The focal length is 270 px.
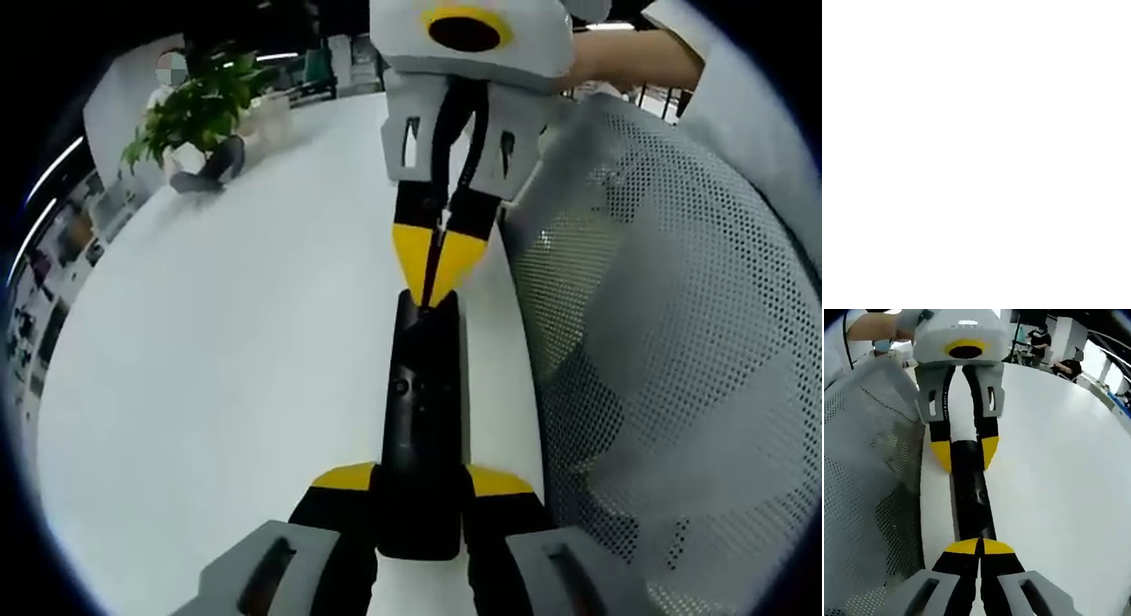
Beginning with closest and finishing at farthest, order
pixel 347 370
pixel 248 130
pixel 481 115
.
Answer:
1. pixel 481 115
2. pixel 347 370
3. pixel 248 130

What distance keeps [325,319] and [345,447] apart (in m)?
0.087

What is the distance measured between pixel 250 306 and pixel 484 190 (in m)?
0.191

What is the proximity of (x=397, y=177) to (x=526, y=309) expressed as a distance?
0.433ft

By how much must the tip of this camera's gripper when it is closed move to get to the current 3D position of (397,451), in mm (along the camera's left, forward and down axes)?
(11, -3, 7)

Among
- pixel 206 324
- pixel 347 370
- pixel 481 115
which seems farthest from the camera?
pixel 206 324

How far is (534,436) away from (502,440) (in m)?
0.018

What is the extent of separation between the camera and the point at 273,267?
21.0 centimetres

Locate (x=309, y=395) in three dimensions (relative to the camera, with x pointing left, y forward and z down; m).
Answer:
(0.069, 0.148, 0.038)

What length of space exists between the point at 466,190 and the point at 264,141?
0.546 metres

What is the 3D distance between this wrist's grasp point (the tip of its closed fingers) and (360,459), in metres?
0.036

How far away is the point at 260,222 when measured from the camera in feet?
0.841

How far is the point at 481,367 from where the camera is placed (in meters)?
0.155

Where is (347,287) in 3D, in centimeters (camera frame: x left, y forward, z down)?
(5.7, 19.2, -3.2)

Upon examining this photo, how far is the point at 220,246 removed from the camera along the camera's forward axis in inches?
9.38

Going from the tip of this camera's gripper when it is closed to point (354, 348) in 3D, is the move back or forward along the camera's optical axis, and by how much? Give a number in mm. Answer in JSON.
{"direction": "forward", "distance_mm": 41}

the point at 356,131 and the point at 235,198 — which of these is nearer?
the point at 235,198

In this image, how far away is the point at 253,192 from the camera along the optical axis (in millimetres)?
313

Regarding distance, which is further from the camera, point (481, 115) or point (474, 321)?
point (474, 321)

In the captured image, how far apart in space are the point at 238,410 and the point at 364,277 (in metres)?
0.132

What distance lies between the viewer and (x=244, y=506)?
0.351 feet

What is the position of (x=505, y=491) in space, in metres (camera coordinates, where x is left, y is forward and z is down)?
(-0.028, 0.081, 0.056)

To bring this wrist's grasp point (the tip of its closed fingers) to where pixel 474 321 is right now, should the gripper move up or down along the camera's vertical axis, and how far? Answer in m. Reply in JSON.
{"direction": "up", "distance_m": 0.057}

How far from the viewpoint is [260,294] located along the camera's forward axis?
0.193 meters

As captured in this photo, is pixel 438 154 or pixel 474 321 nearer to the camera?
pixel 438 154

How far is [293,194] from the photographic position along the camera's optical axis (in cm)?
28.7

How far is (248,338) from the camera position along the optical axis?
17.0 cm
